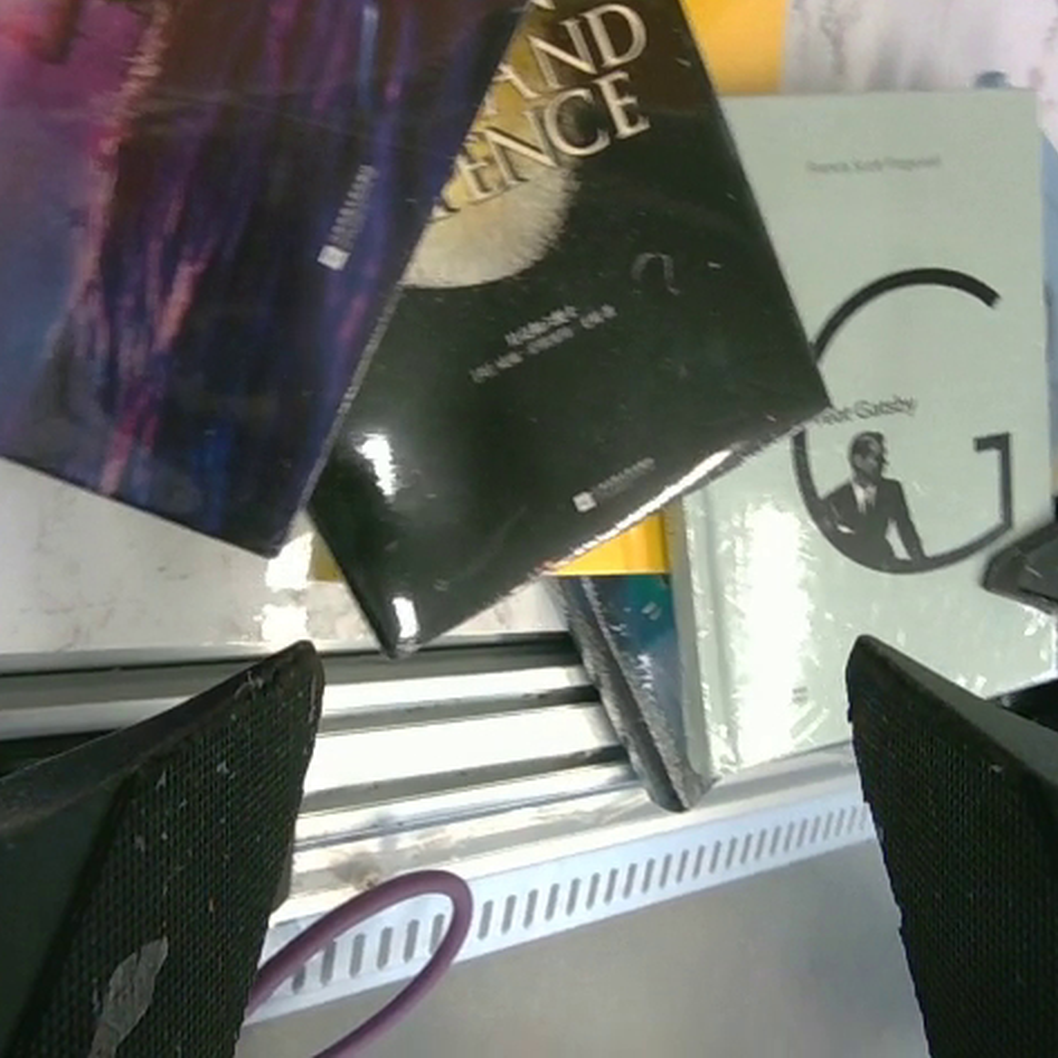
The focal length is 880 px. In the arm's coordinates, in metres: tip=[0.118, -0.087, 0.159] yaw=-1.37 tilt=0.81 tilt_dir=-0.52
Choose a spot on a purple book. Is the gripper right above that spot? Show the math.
Purple book: at (144, 197)
Spot straight below the gripper: (361, 501)
Offset right in the picture ≈ -0.043 m
Offset up in the picture ≈ 0.074 m
Picture right, in the arm's axes = (cos(yaw), sin(yaw)) = (cos(-1.37), sin(-1.37)) = (0.199, -0.980)
Picture up, in the arm's axes = (-sin(yaw), cos(yaw)) = (0.980, 0.199)
Move = offset right × picture right + offset up × picture up = -0.043 × (0.199, -0.980) + 0.074 × (0.980, 0.199) = (0.064, 0.057) m
Target = tip + move = (0.118, -0.087) + (0.064, 0.057) = (0.182, -0.030) m
Length of the move = √(0.064² + 0.057²) = 0.086 m
Lined up (within 0.02 m)? 0.086 ≥ 0.02, so no
